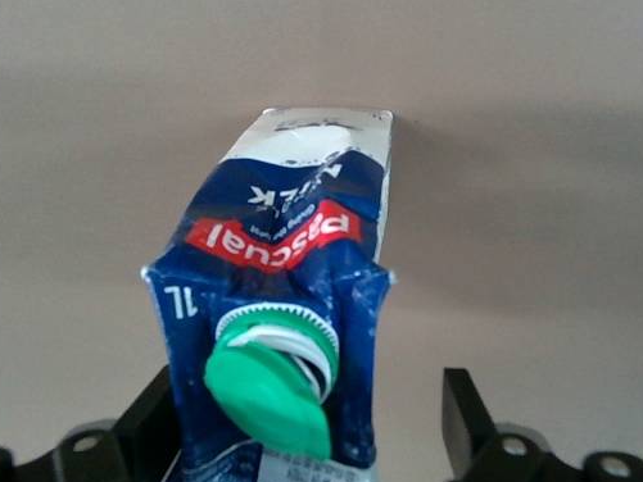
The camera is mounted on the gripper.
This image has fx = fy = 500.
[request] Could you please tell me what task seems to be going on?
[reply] Possibly grasping or handling a carton
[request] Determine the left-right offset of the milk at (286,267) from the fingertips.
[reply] About 0.7 centimetres left.
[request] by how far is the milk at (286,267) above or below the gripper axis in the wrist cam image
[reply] I'd say 4.7 centimetres up.
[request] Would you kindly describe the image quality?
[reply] Slightly soft and grainy, with muted lighting
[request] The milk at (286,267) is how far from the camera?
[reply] 12.9 centimetres from the camera.
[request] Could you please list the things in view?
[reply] A blue and white carton with a green cap and two black gripper fingers are in view against a plain, pale surface.
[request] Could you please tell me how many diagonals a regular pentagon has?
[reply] Five diagonals
